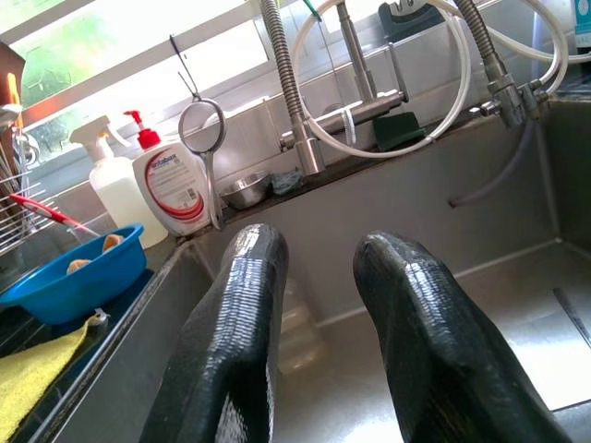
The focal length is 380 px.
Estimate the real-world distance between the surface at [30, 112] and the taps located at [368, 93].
roughly 505 mm

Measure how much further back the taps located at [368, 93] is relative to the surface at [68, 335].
roughly 124 mm

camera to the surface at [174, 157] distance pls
roughly 515 mm

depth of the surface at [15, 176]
roughly 518 mm

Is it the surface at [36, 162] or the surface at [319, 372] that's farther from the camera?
the surface at [36, 162]

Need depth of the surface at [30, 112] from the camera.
roughly 564 mm

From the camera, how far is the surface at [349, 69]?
roughly 501 mm

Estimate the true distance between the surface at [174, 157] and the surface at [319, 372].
roughly 359 mm

